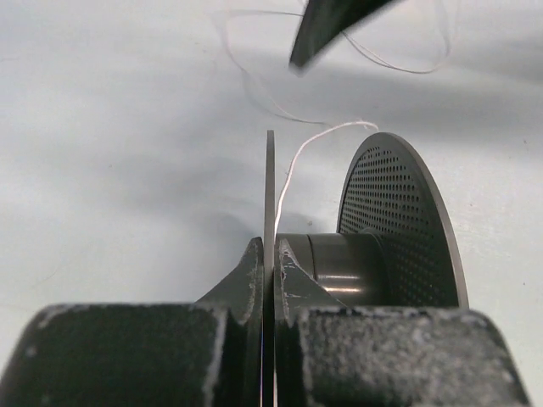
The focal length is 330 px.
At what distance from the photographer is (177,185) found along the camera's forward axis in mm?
333

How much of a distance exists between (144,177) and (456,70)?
13.97 inches

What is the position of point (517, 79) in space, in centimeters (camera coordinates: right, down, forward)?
(26.6, -13.0, 35.5)

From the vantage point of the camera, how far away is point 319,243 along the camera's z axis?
180 mm

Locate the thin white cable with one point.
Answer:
[287, 182]

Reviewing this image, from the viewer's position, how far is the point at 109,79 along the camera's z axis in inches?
14.65

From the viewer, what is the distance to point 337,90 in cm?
35.8

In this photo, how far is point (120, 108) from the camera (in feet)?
1.184

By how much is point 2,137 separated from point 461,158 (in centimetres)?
48.4

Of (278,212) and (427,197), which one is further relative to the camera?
(278,212)

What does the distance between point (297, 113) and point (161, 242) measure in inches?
7.55

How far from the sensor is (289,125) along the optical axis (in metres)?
0.347

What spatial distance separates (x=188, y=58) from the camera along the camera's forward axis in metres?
0.376

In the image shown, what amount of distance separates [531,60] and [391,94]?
163 mm

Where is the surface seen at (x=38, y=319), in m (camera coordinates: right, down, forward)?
(-0.024, 0.012, 0.033)

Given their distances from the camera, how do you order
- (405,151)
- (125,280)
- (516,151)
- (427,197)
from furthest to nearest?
1. (516,151)
2. (125,280)
3. (405,151)
4. (427,197)

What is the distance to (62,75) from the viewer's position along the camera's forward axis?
37.6 cm

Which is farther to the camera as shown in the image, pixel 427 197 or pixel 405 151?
pixel 405 151
